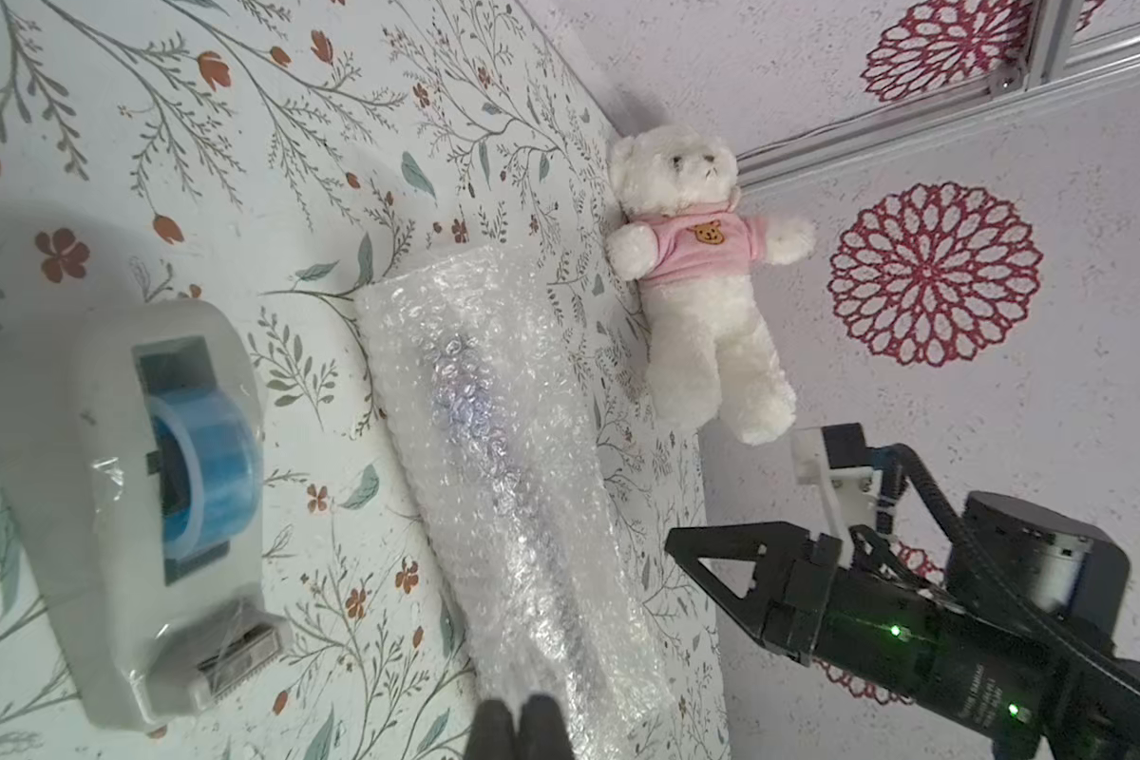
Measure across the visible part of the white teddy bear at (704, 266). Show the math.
Real size ≈ 27.8 cm
Edge pixels: (688, 430), (717, 143)
Size in the image = √((717 - 688)² + (430 - 143)²) = 288 px
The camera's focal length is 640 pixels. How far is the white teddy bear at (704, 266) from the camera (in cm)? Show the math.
Distance from the camera = focal length · real size / size in the image = 640 · 27.8 / 288 = 61.8 cm
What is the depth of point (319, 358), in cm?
28.0
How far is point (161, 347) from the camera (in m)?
0.18
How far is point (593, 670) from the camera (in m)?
0.34
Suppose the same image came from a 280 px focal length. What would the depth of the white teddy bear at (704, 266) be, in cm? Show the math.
Distance from the camera = focal length · real size / size in the image = 280 · 27.8 / 288 = 27.0 cm
